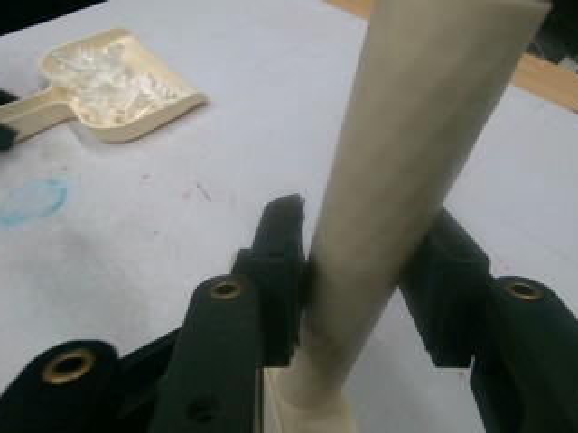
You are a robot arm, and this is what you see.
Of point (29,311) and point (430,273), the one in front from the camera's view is point (430,273).
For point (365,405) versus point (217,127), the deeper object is point (217,127).
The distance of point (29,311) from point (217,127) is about 197 mm.
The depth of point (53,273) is 274 mm.
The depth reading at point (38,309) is 258 mm.
